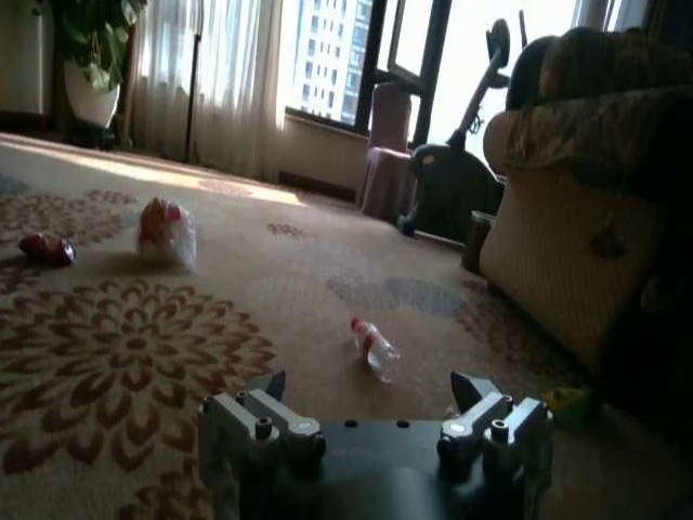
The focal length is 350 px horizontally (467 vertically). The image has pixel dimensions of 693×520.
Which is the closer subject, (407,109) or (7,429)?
(7,429)

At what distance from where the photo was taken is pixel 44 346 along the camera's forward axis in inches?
25.63

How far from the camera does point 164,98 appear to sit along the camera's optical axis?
10.005 ft

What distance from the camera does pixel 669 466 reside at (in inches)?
31.96

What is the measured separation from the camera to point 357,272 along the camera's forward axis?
1.50 m

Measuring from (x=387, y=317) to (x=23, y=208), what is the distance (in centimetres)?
127.6

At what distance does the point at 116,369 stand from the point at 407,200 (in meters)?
2.48

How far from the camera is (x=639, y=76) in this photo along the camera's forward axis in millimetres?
1423

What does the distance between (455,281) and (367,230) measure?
0.77 m

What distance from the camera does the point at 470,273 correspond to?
6.439ft

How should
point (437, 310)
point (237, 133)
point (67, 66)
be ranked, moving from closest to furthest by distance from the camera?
point (437, 310), point (67, 66), point (237, 133)

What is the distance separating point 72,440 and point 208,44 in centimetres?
308.8

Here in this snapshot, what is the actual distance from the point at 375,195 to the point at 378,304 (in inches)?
68.10

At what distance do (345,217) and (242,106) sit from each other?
4.331ft

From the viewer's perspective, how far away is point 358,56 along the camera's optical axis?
3.35 metres

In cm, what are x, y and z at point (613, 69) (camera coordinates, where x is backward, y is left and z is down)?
(-141.3, -106.3, -58.9)

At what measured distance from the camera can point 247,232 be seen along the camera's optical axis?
162.5cm

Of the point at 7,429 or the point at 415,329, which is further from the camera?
the point at 415,329

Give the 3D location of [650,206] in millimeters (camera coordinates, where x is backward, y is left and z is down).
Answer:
(-958, -822, -119)

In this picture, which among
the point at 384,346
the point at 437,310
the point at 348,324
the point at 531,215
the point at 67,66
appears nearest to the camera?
the point at 384,346

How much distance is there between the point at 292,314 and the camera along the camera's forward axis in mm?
1006

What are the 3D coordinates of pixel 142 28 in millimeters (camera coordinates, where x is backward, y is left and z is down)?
(-2934, 1748, -1481)

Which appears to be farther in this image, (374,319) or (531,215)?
(531,215)
